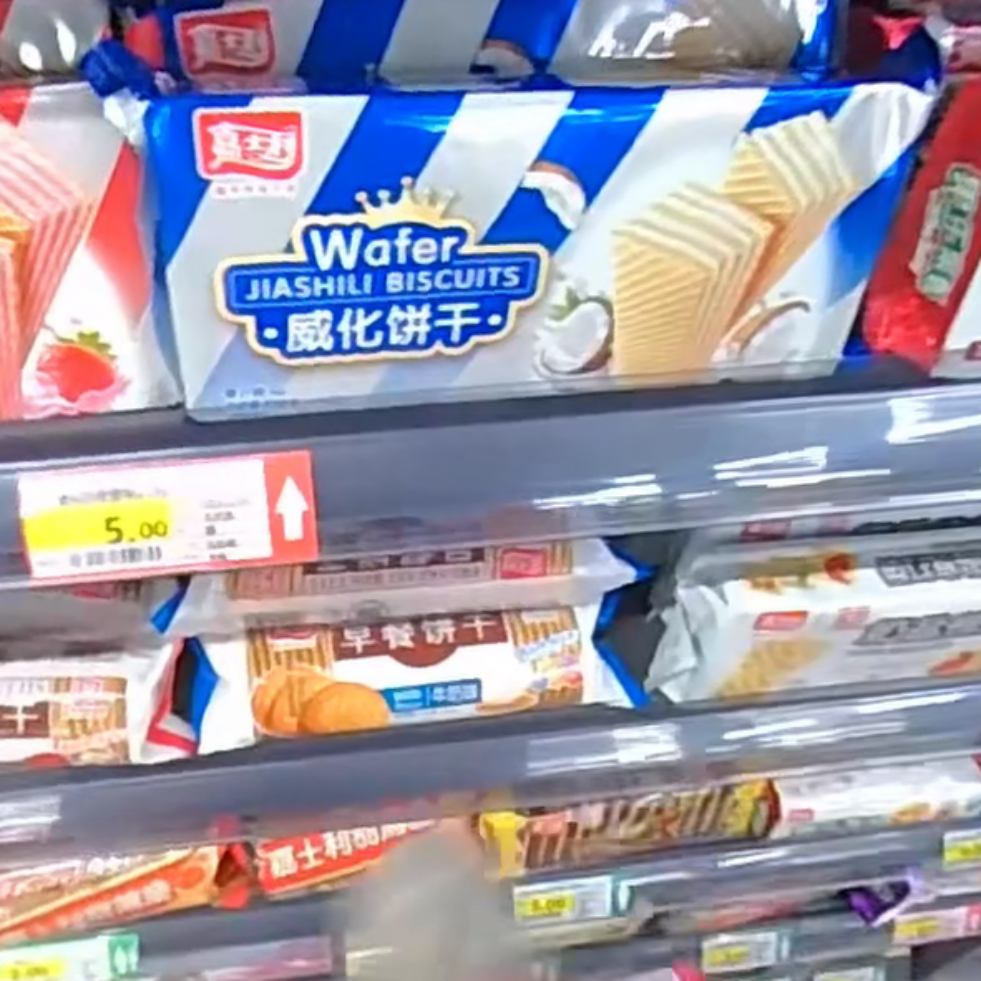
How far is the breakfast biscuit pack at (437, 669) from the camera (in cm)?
54.7
